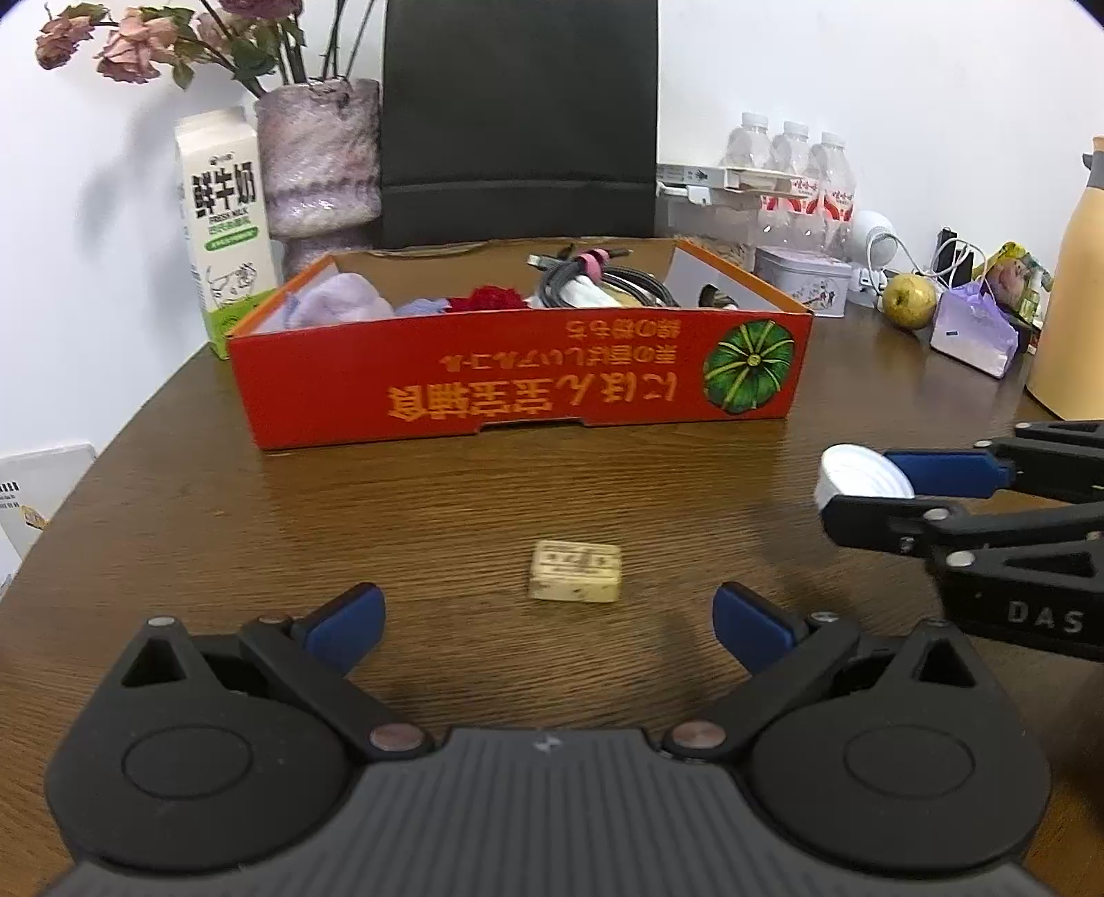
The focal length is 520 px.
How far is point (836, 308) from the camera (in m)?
0.501
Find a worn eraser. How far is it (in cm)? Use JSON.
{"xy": [569, 571], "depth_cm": 17.8}
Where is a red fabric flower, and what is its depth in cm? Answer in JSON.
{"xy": [484, 297], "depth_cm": 29.6}
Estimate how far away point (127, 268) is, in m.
0.458
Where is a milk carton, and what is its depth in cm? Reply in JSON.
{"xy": [216, 144], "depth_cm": 30.2}
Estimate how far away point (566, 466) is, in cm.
25.5
